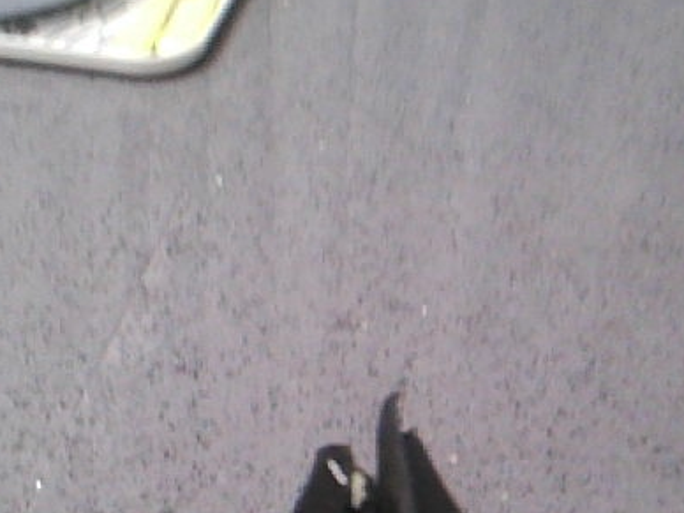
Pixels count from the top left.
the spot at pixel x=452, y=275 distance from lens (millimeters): 359
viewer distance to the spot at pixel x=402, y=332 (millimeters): 332
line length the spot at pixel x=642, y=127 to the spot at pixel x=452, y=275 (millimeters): 170
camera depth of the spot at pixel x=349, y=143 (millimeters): 435
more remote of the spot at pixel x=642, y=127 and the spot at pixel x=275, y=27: spot at pixel x=275, y=27
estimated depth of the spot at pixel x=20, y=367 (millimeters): 310
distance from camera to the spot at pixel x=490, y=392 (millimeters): 310
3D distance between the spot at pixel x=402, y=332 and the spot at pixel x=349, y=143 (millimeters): 136
